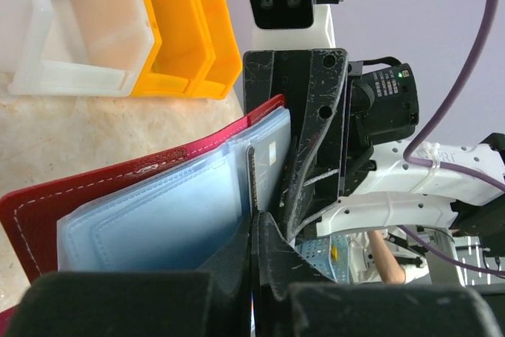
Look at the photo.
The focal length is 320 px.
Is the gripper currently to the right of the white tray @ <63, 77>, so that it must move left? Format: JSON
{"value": true}

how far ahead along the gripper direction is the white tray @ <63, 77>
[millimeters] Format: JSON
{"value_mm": 147}

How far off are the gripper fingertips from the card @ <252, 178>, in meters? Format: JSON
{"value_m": 0.019}

